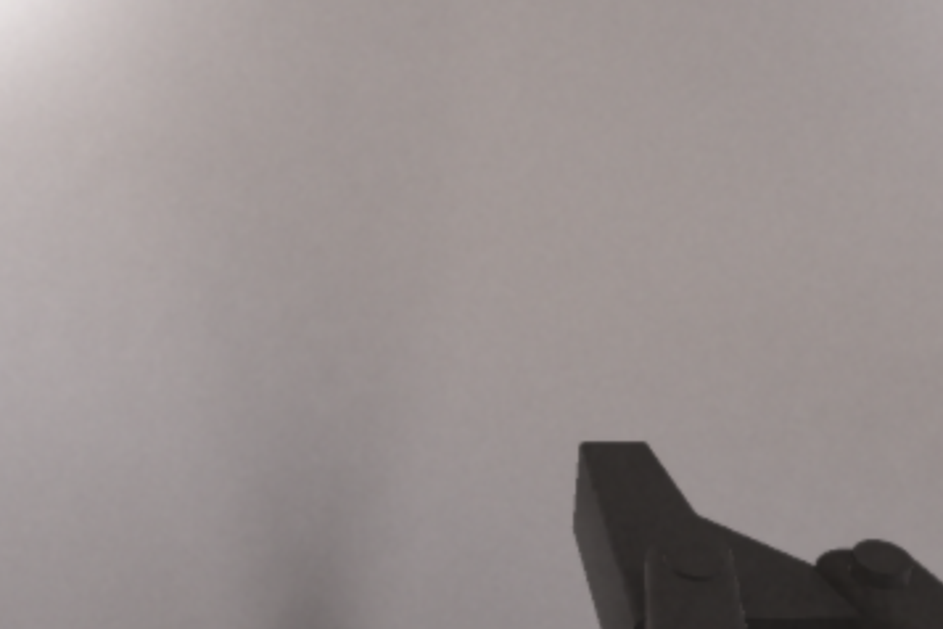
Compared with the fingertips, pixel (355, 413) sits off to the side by 16 mm right.
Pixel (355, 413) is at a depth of 529 mm.
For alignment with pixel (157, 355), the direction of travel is left.
